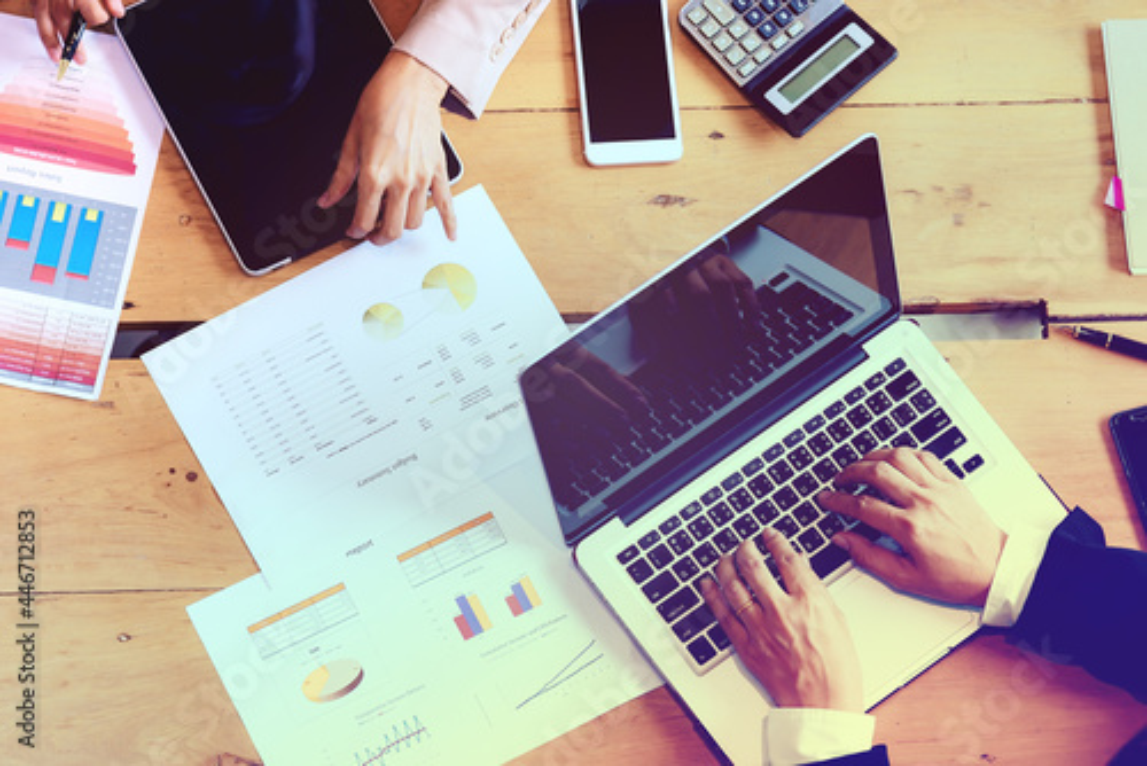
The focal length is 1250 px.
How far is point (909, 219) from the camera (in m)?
0.838
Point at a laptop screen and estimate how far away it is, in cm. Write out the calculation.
Location: (714, 342)
Edges: (549, 480), (884, 200)
Span in pixels = sqrt((884 - 549)^2 + (480 - 200)^2) = 437 px
Actual span ≈ 27.8 cm
Distance = focal length * actual span / span in pixels = 1250 * 27.8 / 437 = 79.5 cm
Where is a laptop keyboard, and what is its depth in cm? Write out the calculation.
Location: (787, 501)
Edges: (650, 602), (930, 395)
Span in pixels = sqrt((930 - 650)^2 + (602 - 395)^2) = 348 px
Actual span ≈ 22.1 cm
Distance = focal length * actual span / span in pixels = 1250 * 22.1 / 348 = 79.4 cm
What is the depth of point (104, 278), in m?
0.796
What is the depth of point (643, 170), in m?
0.831
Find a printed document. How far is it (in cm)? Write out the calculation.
Location: (361, 386)
Edges: (214, 482), (531, 276)
Span in pixels = sqrt((531 - 214)^2 + (482 - 276)^2) = 378 px
Actual span ≈ 24.0 cm
Distance = focal length * actual span / span in pixels = 1250 * 24.0 / 378 = 79.4 cm
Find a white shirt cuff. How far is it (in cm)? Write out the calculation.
Location: (1015, 576)
Edges: (994, 627), (1035, 528)
Span in pixels = sqrt((1035 - 994)^2 + (627 - 528)^2) = 107 px
Actual span ≈ 6.7 cm
Distance = focal length * actual span / span in pixels = 1250 * 6.7 / 107 = 78.3 cm
